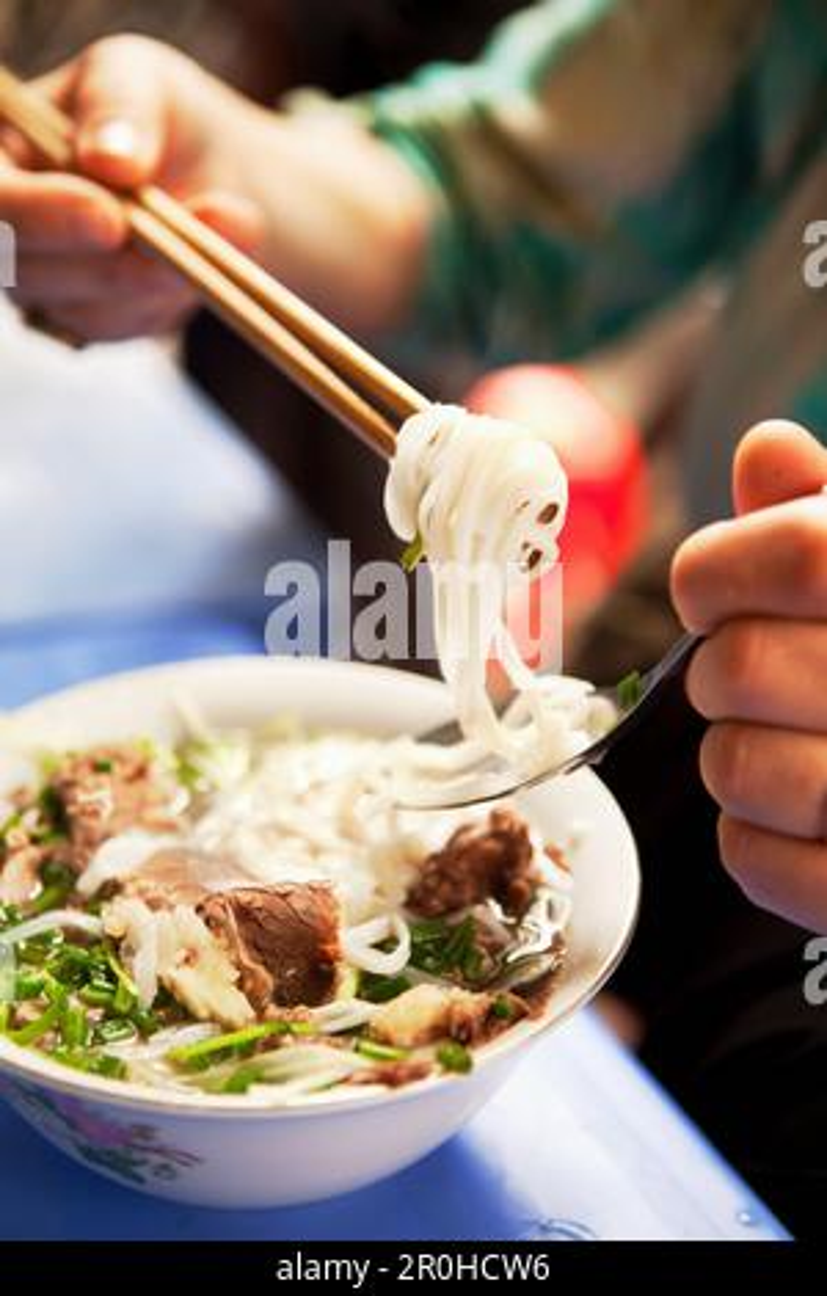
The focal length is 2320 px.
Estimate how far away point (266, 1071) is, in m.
0.583
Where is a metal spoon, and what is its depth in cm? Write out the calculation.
Pixel: (585, 756)
Edges: (406, 809), (698, 641)
Apparent size = √((698 − 406)² + (809 − 641)²) = 337 px
True size ≈ 9.3 cm
Depth = focal length × true size ÷ apparent size = 2320 × 9.3 ÷ 337 = 64.0 cm
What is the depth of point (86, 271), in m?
0.785
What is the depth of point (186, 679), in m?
0.749
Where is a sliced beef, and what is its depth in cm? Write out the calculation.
Pixel: (279, 941)
Edges: (221, 892), (334, 991)
Apparent size = √((334 − 221)² + (991 − 892)²) = 150 px
True size ≈ 3.9 cm
Depth = focal length × true size ÷ apparent size = 2320 × 3.9 ÷ 150 = 60.3 cm
